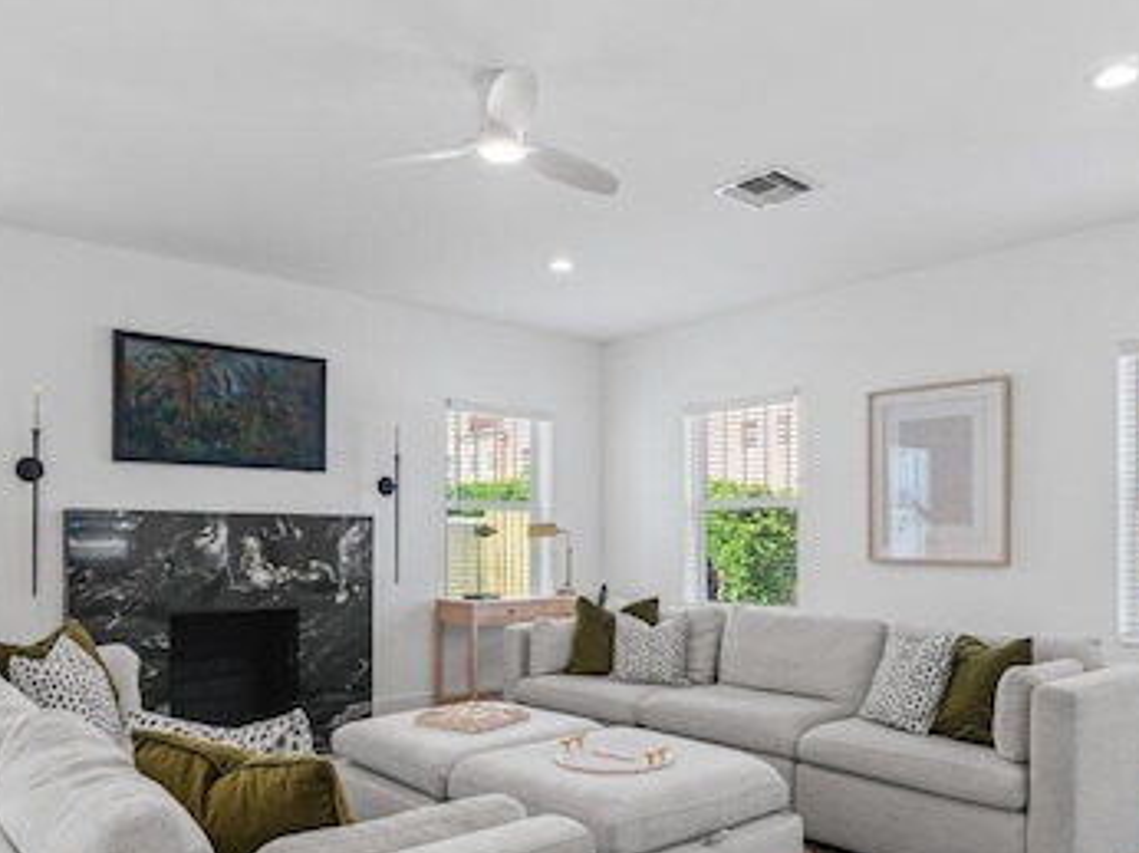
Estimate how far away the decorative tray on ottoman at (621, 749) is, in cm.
311.5
